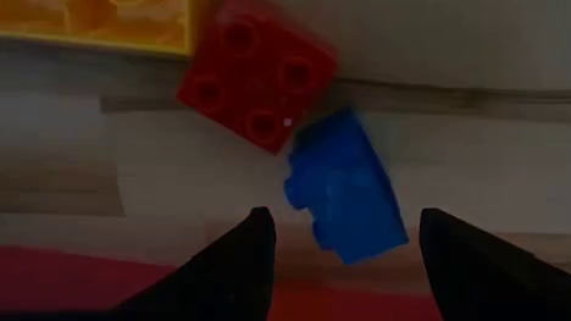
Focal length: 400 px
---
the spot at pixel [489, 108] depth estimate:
11.8 centimeters.
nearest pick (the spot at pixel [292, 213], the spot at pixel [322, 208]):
The spot at pixel [322, 208].
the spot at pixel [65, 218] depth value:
15.2 centimeters.
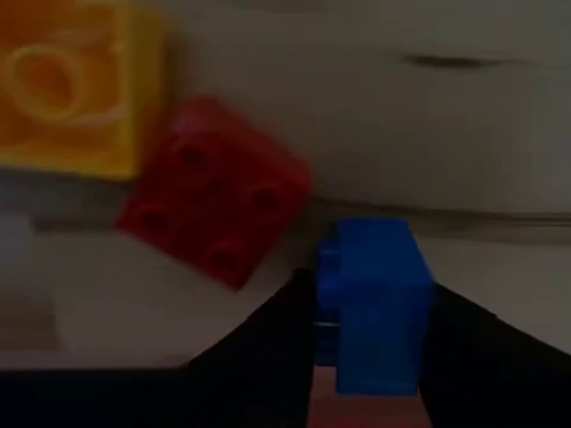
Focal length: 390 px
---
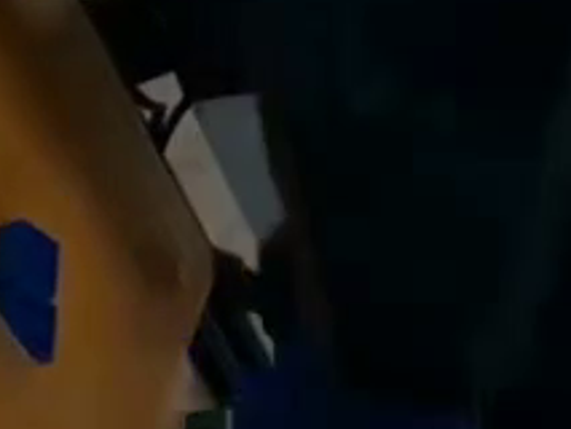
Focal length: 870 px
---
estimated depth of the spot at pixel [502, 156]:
9.2 centimeters.
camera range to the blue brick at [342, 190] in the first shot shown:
9.9 centimeters.
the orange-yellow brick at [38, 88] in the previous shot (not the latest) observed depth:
7.7 centimeters.
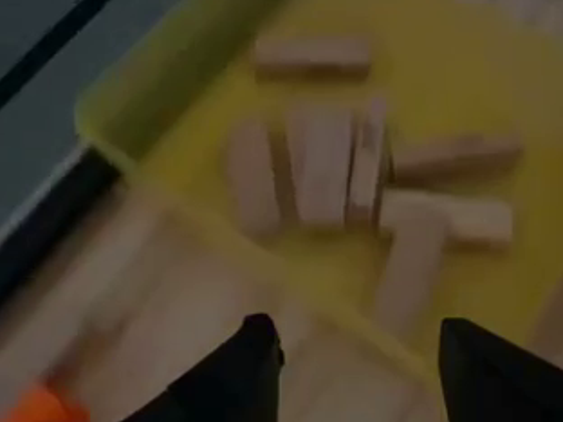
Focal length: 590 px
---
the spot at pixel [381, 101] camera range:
34.6 centimeters.
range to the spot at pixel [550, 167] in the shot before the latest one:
9.4 centimeters.
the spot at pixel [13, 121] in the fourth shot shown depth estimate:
155.6 centimeters.
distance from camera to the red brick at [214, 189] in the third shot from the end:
8.2 centimeters.
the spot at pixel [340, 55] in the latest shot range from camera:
38.0 centimeters.
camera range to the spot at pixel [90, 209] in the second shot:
10.8 centimeters.
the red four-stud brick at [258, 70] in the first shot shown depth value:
9.7 centimeters.
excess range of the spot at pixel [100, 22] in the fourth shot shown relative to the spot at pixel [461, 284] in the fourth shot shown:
136.7 centimeters.
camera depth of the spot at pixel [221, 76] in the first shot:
9.8 centimeters.
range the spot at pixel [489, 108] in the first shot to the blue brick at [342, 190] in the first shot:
5.8 centimeters.
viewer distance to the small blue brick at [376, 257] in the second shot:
8.4 centimeters.
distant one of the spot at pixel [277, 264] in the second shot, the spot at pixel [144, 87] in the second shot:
The spot at pixel [277, 264] in the second shot.
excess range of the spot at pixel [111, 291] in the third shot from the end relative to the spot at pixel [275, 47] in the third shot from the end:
2.8 centimeters.
